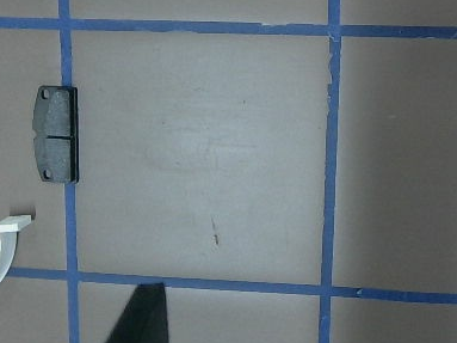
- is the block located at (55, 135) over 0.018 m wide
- yes
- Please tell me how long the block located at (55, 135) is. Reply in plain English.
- Roughly 0.088 m at its longest.
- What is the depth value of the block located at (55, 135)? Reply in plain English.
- Around 0.497 m.
